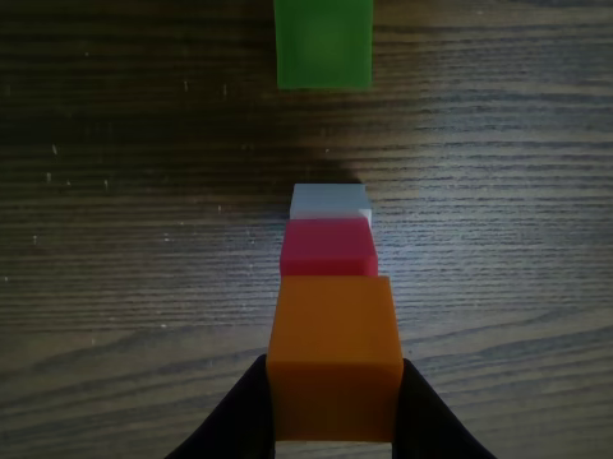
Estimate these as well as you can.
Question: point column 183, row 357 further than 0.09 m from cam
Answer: yes

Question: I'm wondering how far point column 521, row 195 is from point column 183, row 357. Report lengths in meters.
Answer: 0.157

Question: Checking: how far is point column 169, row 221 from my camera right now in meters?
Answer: 0.160

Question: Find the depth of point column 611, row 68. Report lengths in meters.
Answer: 0.134

